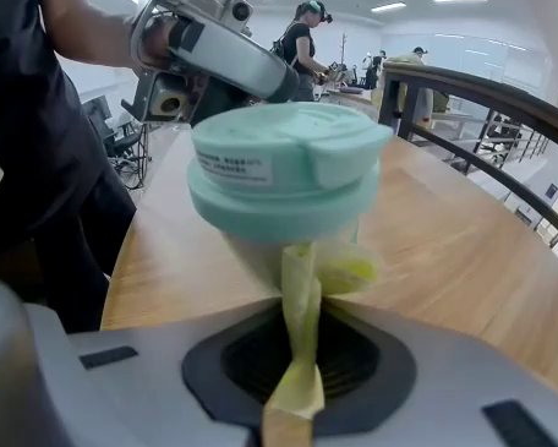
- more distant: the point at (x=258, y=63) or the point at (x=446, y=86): The point at (x=446, y=86)
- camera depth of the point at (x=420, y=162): 39 centimeters
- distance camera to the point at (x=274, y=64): 8 centimeters
